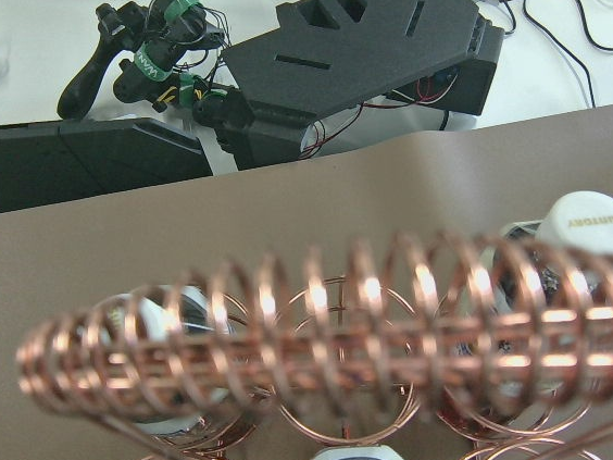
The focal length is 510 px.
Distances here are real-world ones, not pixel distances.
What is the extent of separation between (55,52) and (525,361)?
27.76 inches

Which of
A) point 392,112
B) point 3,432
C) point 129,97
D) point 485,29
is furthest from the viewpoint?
point 392,112

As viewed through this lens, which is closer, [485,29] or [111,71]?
[485,29]

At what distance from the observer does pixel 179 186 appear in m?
0.445

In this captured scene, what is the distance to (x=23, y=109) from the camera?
0.625m

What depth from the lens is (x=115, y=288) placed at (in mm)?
408

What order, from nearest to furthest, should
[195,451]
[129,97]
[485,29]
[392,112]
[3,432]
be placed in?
1. [195,451]
2. [3,432]
3. [485,29]
4. [129,97]
5. [392,112]

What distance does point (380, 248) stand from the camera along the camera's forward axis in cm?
41.2

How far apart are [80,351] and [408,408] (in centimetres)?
23.7

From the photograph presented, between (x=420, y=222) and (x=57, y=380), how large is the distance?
1.058ft

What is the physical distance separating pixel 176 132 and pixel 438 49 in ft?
0.814

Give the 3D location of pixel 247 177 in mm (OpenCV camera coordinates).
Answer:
(-52, -46, 446)

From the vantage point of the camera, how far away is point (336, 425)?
13.96 inches

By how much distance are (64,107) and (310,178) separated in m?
0.326

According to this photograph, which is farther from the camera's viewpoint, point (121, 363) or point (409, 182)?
point (409, 182)

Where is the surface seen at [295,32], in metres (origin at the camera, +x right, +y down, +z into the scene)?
(-0.011, -0.191, 0.491)

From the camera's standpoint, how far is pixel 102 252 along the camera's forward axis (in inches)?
16.63

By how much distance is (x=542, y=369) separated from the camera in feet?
0.444

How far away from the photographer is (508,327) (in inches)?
5.44

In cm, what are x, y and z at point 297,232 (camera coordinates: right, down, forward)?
(-0.8, 0.2, 42.2)

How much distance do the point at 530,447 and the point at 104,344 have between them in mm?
306

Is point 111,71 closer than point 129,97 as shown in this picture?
No

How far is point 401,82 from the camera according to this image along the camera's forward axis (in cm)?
45.2
